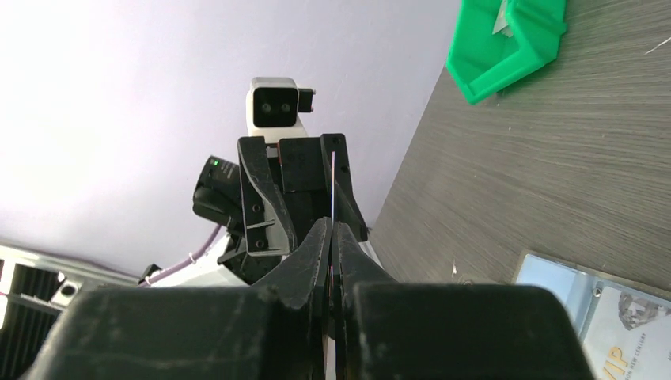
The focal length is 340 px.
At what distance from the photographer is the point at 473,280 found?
15.40 inches

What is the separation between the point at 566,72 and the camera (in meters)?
0.361

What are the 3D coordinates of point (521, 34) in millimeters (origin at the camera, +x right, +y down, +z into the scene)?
(194, -165, 356)

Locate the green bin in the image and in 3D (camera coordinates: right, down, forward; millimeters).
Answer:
(506,43), at (240, -209, 481)

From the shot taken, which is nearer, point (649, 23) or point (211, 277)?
point (649, 23)

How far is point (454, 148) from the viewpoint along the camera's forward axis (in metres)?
0.531

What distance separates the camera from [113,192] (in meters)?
0.724

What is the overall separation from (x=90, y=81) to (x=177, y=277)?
0.464m

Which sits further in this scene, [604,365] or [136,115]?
[136,115]

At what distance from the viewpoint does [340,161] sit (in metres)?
0.301

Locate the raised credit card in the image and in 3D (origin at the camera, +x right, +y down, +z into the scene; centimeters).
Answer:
[332, 187], at (-0.4, -0.3, 28.2)

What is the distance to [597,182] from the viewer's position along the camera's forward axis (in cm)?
28.6

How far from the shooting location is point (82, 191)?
71.6 centimetres

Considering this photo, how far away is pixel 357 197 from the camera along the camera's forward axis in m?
0.806

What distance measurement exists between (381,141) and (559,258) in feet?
1.671

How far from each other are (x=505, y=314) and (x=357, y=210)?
21.7cm

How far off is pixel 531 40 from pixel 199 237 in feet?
2.354

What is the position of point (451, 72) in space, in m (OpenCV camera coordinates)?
(0.156, -0.162, 0.466)

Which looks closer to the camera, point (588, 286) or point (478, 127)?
point (588, 286)
